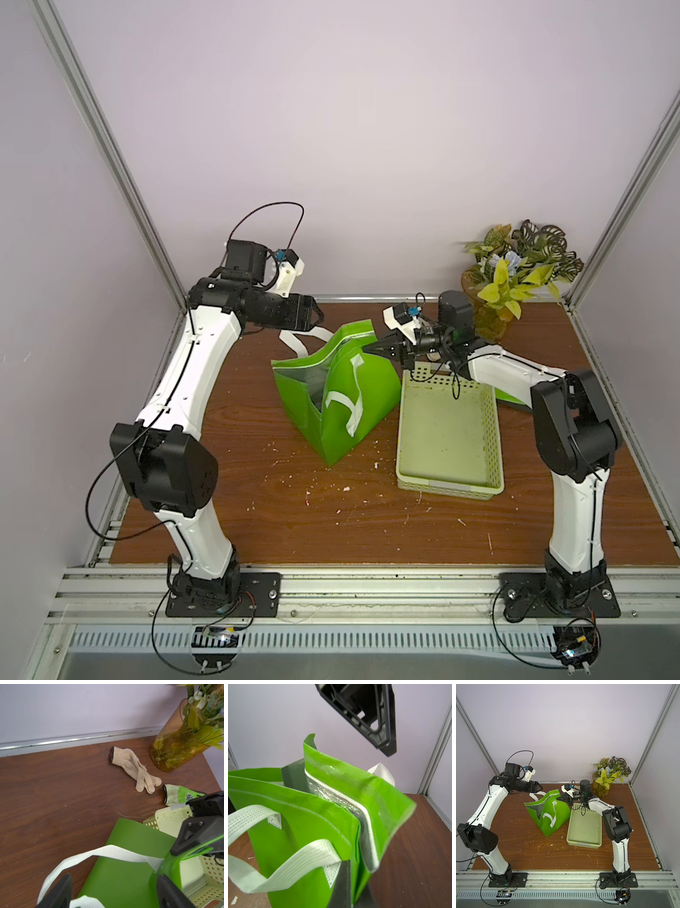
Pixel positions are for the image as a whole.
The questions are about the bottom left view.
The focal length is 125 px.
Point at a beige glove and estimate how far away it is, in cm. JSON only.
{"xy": [133, 769], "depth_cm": 45.7}
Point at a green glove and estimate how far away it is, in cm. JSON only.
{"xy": [178, 796], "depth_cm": 49.0}
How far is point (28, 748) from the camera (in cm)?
37.0
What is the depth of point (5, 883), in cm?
27.5
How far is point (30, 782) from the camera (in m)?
0.347
